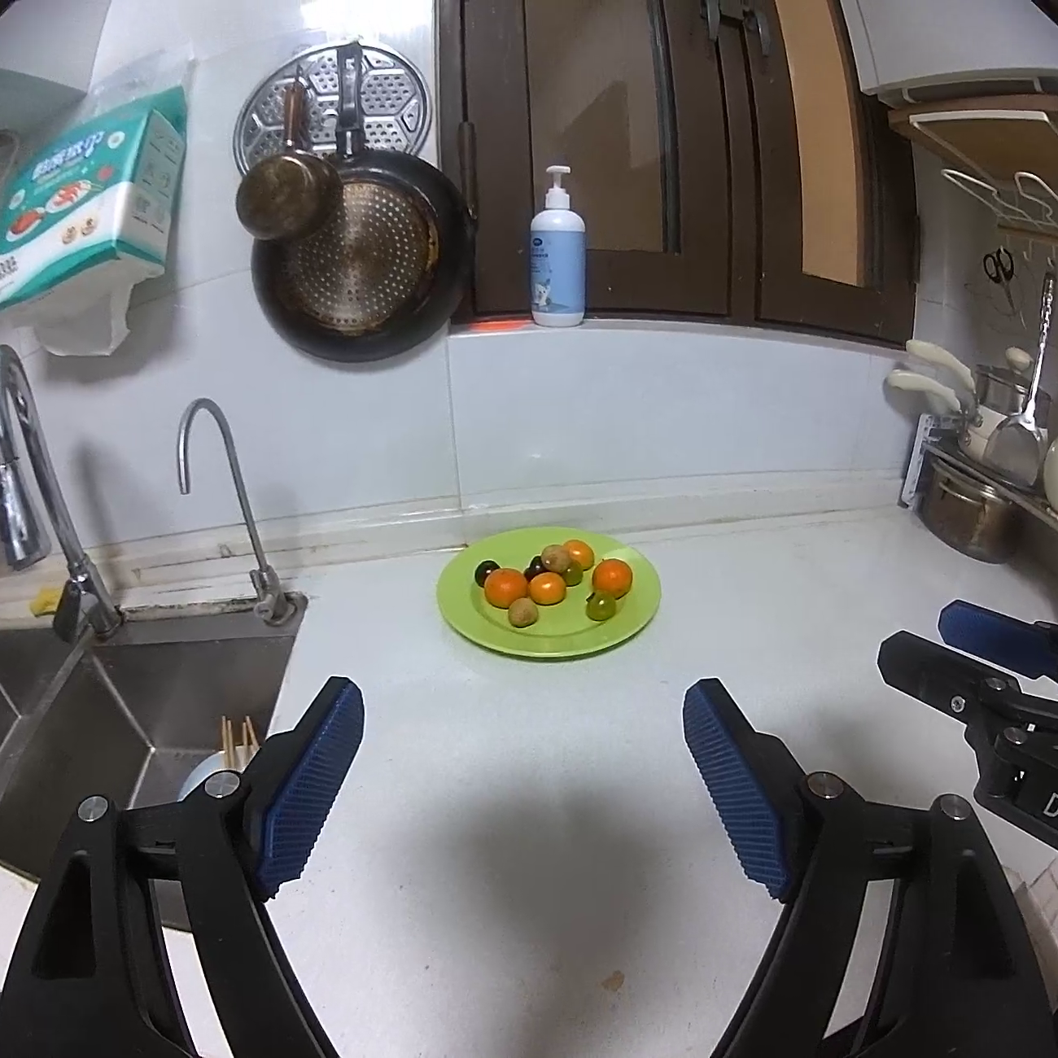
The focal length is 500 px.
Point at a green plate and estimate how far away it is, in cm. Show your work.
Pixel: (562, 630)
Opposite edges: (437, 592), (660, 592)
Size in pixels = 660 − 437 = 223 px
True size ≈ 21.7 cm
Distance = focal length × true size / size in pixels = 500 × 21.7 / 223 = 48.7 cm
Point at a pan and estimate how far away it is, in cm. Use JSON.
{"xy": [364, 288], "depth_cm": 40.3}
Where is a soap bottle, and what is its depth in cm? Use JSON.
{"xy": [558, 237], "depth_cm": 44.2}
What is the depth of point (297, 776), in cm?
7.8
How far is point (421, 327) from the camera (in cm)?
45.0
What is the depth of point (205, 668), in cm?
48.6
